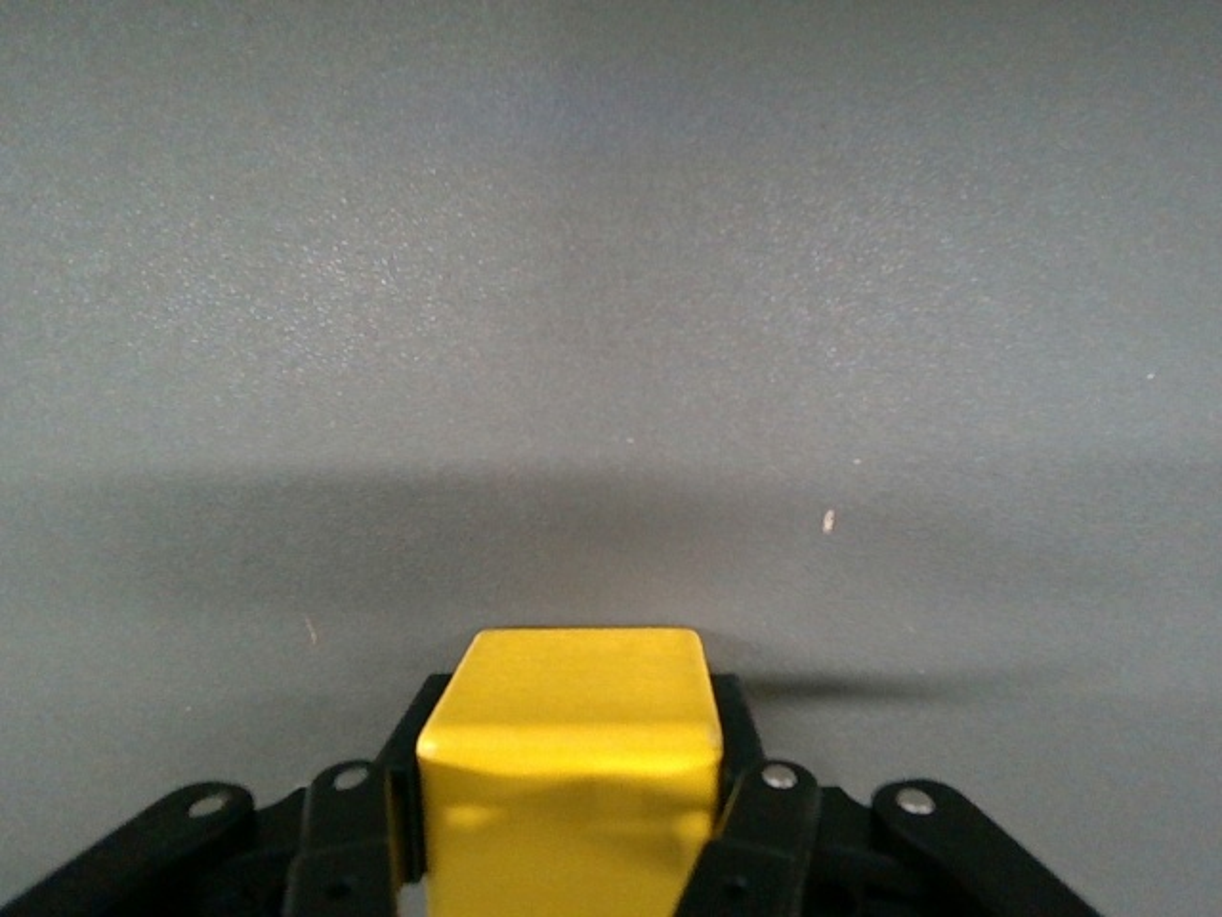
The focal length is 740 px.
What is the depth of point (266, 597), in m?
0.17
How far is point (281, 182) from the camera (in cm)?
15.8
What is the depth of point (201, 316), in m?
0.16
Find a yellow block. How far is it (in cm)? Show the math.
Location: (568, 765)
Endpoints: (419, 771), (720, 771)
Apparent size = 720 − 419 = 301 px
Actual size ≈ 4.9 cm
Depth = focal length × actual size ÷ apparent size = 740 × 4.9 ÷ 301 = 12.0 cm
